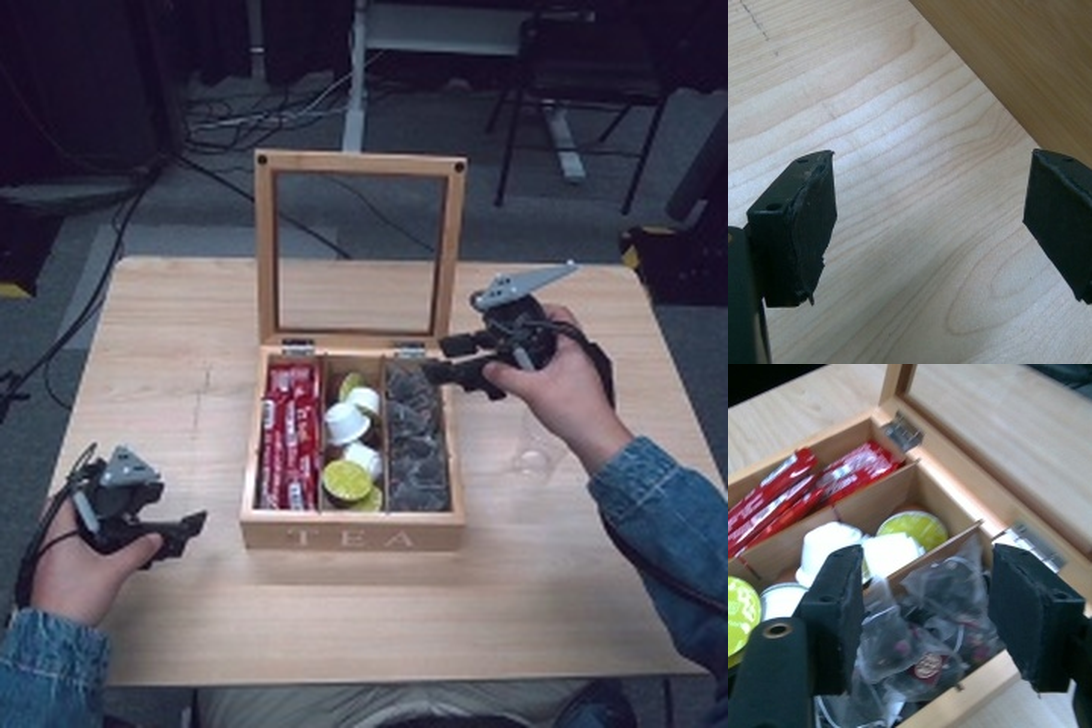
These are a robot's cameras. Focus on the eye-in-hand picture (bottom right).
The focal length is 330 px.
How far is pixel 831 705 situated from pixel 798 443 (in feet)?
0.64

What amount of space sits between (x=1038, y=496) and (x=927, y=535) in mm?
76

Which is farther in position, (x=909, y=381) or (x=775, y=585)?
(x=909, y=381)

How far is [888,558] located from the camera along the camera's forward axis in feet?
0.69

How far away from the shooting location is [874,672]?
0.17 meters

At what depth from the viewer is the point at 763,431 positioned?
394 millimetres

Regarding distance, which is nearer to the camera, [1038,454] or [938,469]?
[1038,454]

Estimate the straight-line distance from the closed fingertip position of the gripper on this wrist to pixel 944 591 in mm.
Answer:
78

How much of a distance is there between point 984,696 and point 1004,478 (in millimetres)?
123

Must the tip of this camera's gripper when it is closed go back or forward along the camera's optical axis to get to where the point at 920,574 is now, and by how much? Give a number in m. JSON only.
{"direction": "forward", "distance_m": 0.077}

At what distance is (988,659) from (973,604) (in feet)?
0.10

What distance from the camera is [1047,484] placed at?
193 mm

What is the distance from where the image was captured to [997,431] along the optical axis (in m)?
0.22

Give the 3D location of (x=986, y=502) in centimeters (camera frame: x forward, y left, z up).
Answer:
(20.9, -4.8, 2.7)

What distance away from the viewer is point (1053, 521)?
183 millimetres

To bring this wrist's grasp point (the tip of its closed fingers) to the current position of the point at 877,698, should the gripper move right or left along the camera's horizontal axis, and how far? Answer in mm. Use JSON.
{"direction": "left", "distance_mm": 22}

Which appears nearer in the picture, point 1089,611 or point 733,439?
point 1089,611

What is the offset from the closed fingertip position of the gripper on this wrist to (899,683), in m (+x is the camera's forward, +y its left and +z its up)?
(0.064, 0.010, -0.067)

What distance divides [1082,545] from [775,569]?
0.634ft

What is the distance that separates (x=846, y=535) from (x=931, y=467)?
0.254 feet

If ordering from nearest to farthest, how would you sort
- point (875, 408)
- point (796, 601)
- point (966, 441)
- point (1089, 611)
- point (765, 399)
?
point (1089, 611) < point (796, 601) < point (966, 441) < point (875, 408) < point (765, 399)

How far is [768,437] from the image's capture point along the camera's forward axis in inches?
15.23

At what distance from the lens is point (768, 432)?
1.285ft

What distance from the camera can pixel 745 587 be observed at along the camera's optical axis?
7.93 inches

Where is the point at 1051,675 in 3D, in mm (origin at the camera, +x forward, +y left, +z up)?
(76, -32, -30)

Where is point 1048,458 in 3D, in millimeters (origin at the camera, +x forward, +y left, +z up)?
(202, -84, 53)

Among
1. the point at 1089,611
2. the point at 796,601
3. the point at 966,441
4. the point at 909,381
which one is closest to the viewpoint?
the point at 1089,611
